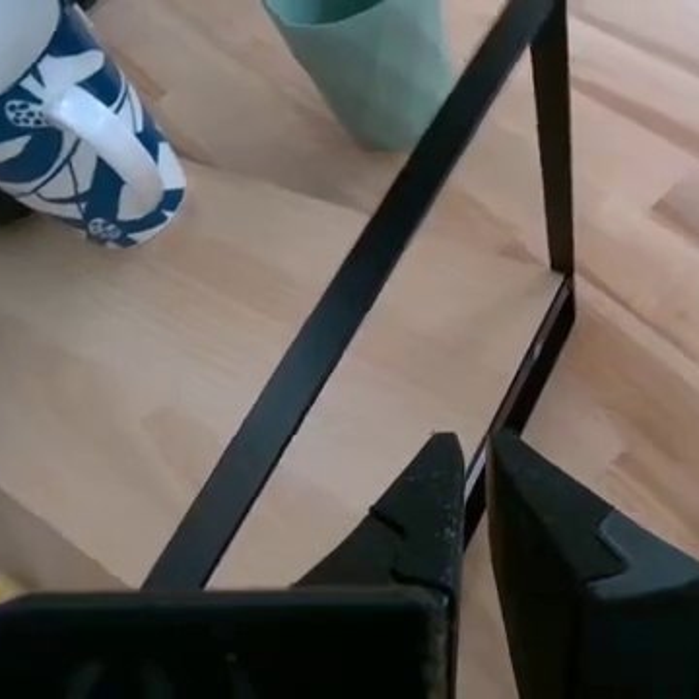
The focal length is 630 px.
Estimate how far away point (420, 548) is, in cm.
6.5
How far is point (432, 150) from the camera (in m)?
0.135
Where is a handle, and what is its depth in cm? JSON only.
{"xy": [78, 113], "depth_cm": 27.0}
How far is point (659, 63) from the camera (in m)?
0.359
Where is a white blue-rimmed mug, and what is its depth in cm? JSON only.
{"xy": [18, 94], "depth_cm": 25.0}
